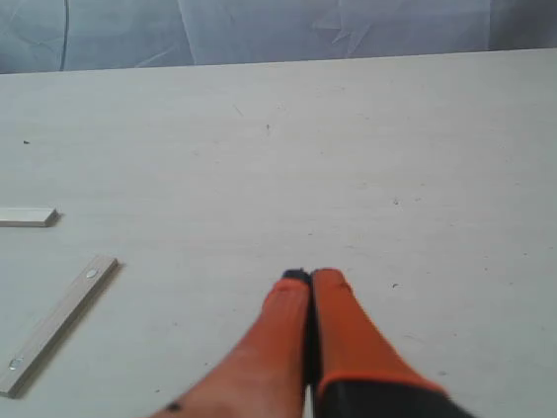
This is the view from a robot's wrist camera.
(1) Tell me the end-effector-frame translation to the holed stick at (x=58, y=323).
[A] 17 cm left, then 14 cm down, then 18 cm forward
[B] 17 cm right, then 14 cm down, then 18 cm forward
[C] 17 cm left, then 14 cm up, then 18 cm forward
[D] 17 cm right, then 14 cm up, then 18 cm forward
Solution: A
